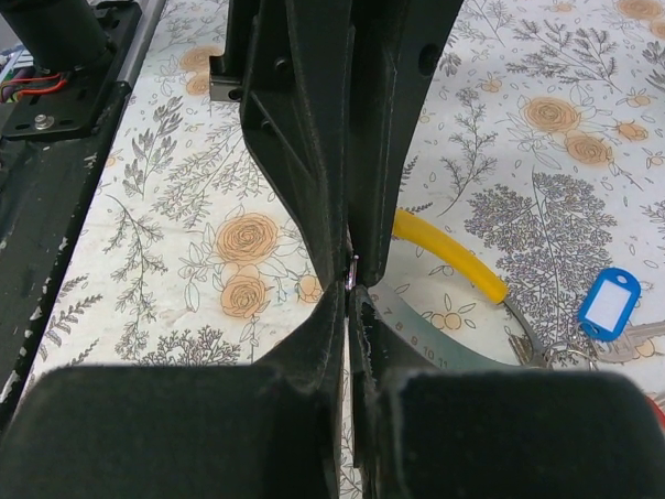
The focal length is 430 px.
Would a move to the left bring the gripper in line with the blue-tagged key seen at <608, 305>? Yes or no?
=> no
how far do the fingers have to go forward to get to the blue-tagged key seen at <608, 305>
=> Roughly 38 mm.
